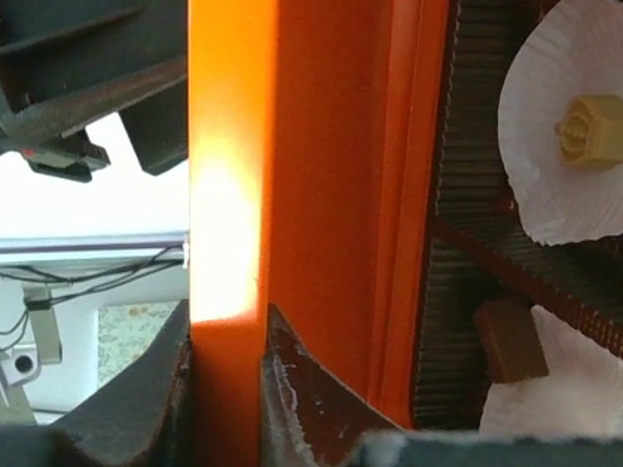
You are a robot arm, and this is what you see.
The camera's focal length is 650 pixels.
[request] Depth ordering question: the cream chocolate at (x=596, y=133) in front of point (x=136, y=137) relative to the camera? Format: JSON
[reply] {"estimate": true}
[request] distance from camera to point (x=78, y=214) in mm? Format: JSON
[reply] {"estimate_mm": 700}
[request] How far from the camera would you say point (x=257, y=272) is in mm? Format: JSON
[reply] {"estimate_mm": 105}
[request] Is the camera closer to point (x=64, y=292) than to point (x=509, y=149)? Format: JSON
[reply] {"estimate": false}
[request] Which one is more in the foreground, point (x=238, y=360) or point (x=21, y=390)? Format: JSON
[reply] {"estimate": "point (x=238, y=360)"}
[request] How long would a straight line from the cream chocolate at (x=596, y=133) to point (x=136, y=137) be in mm? Format: JSON
[reply] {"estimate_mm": 189}
[request] what is distance between point (x=78, y=214) and point (x=64, y=292)
Measure in mm. Format: JSON
[reply] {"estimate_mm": 125}
[request] If you measured straight from point (x=509, y=149) to point (x=21, y=390) with a ruler, what would you get in mm? Format: JSON
[reply] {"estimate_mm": 805}
